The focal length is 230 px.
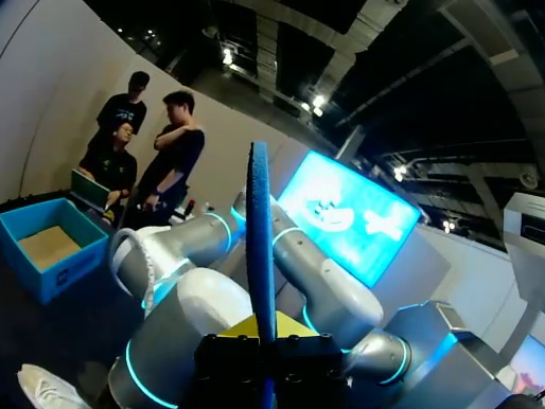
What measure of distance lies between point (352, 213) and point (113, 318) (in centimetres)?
156.6

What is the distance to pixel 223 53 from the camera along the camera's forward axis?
5181 millimetres

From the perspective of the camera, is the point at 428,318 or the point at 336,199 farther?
the point at 336,199

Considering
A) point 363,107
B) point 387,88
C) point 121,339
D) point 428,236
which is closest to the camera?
point 121,339

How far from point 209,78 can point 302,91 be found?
121.38 inches

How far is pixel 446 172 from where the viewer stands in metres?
4.282

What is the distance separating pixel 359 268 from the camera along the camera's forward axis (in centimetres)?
146.3

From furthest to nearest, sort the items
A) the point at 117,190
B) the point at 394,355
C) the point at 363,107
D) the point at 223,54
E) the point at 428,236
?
the point at 223,54, the point at 363,107, the point at 428,236, the point at 117,190, the point at 394,355

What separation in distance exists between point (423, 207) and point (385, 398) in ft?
23.223

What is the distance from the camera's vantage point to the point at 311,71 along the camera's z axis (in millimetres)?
4398

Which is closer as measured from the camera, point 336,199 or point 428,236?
point 336,199

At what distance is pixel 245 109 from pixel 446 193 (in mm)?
6187

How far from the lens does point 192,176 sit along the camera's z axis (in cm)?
231.6

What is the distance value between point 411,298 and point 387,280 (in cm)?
41.0

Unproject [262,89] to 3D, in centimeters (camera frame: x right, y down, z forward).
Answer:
(-29.0, -345.2, 608.3)

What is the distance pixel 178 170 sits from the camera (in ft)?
4.970

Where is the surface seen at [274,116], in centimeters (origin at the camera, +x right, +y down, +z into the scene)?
(4.9, -257.9, 617.0)

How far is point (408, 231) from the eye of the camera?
4.326 feet

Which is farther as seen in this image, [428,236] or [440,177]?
[440,177]

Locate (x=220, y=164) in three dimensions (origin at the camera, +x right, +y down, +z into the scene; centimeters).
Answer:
(-54.8, -42.4, 229.5)

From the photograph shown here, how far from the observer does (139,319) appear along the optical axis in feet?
1.959

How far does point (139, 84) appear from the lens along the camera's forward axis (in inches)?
62.53

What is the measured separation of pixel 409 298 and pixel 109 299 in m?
2.682
